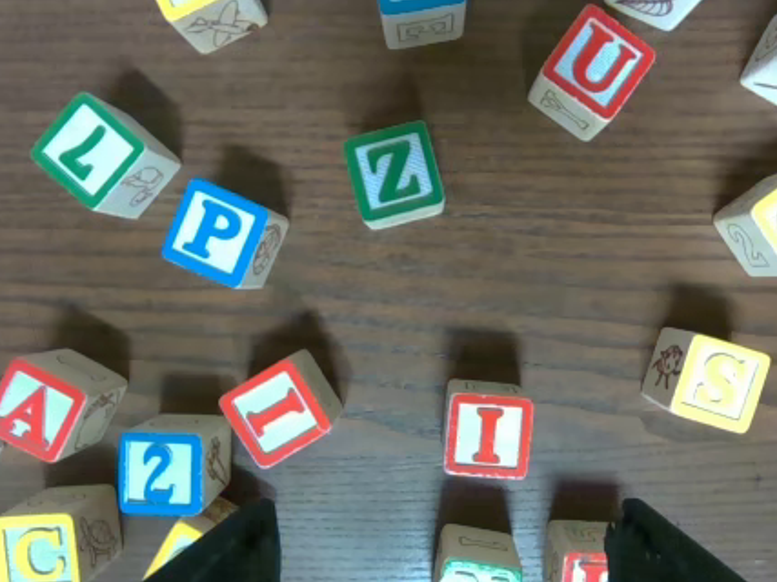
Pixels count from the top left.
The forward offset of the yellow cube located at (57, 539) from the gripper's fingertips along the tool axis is 3.3 in.
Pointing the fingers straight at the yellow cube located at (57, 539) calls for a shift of 5.4 in to the left and 3.5 in down.
